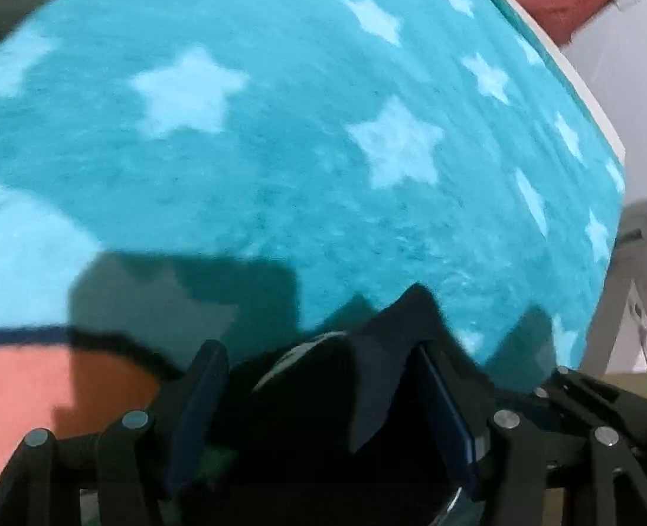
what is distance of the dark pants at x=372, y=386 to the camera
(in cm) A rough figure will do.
Somewhere near 11 cm.
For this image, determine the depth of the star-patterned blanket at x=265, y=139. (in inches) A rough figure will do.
It's roughly 6 in from the lens.
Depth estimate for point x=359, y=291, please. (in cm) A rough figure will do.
Looks like 15 cm.
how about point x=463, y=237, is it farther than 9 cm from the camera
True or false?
True.
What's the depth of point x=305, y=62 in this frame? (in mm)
Roughly 171 mm.
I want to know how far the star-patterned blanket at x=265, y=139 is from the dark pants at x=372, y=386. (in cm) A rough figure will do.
Just about 11 cm.
